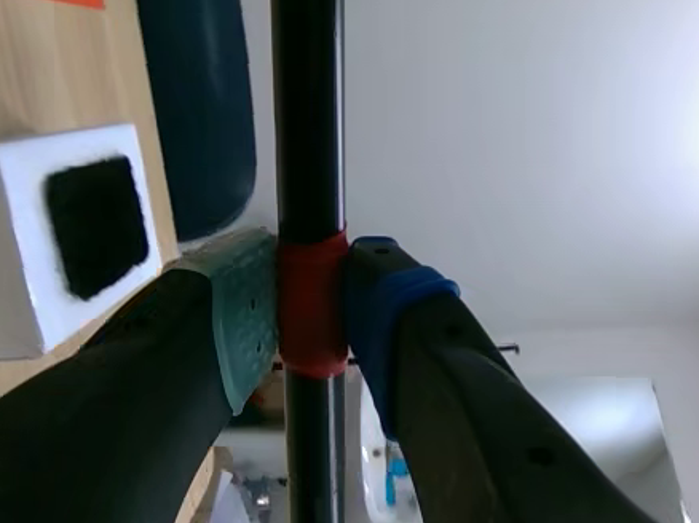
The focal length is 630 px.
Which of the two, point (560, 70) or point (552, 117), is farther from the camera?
point (552, 117)

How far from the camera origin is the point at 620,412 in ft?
7.947

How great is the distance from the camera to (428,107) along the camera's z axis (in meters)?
1.631

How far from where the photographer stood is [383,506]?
2404 mm

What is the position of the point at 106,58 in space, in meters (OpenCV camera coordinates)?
(-0.219, -0.183, 0.560)

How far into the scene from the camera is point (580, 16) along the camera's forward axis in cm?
142.8

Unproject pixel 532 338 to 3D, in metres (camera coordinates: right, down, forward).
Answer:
(0.747, 0.315, 2.544)

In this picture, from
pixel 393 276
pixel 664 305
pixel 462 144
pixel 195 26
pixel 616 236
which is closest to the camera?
pixel 393 276

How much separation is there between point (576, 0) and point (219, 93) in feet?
3.449

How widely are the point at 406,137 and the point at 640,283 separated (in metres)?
1.146

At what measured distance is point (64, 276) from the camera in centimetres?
35.6

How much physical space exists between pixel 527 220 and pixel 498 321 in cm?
62.1

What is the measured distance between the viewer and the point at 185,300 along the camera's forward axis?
9.1 cm

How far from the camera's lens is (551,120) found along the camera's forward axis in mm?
1658

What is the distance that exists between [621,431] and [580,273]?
2.245ft

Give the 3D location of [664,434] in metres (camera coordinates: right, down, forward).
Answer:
(1.213, 0.667, 2.371)

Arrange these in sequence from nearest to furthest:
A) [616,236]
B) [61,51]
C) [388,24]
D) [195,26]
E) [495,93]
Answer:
[61,51] → [195,26] → [388,24] → [495,93] → [616,236]

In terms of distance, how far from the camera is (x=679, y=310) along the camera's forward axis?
2411 mm

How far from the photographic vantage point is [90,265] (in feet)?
1.239

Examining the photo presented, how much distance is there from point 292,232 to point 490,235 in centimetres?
199.8

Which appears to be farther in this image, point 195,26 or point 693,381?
point 693,381

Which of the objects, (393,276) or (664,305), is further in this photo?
(664,305)

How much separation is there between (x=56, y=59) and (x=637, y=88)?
1.494 meters
